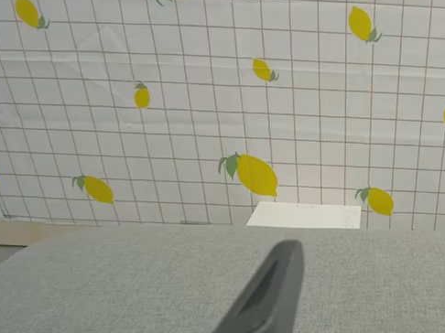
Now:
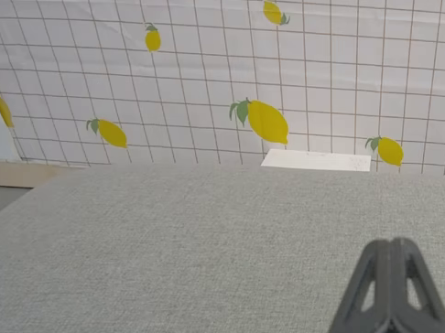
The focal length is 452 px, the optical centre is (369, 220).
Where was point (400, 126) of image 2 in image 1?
[390, 176]
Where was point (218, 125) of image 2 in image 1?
[206, 180]
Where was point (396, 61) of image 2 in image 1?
[385, 114]
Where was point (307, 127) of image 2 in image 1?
[296, 179]
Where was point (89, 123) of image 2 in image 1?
[75, 179]
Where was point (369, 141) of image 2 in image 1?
[359, 192]
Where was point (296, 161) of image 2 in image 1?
[285, 215]
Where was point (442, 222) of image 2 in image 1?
[439, 285]
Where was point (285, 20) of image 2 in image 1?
[274, 77]
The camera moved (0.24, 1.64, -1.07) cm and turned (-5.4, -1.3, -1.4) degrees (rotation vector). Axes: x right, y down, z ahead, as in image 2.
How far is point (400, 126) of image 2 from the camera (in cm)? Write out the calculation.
Match in image 1: (390, 176)
Lens distortion: small
Corrected for the turn = (390, 176) rotated by (5.4, 1.3, 1.4) degrees = (402, 133)
Disparity in y = 133 - 126 = 7 px, too small to triangulate
Depth ≈ 90.1 cm
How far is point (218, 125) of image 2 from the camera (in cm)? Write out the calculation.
Match in image 1: (206, 180)
Lens distortion: small
Corrected for the turn = (206, 180) rotated by (5.4, 1.3, 1.4) degrees = (217, 133)
Disparity in y = 133 - 125 = 8 px, too small to triangulate
Depth ≈ 91.5 cm
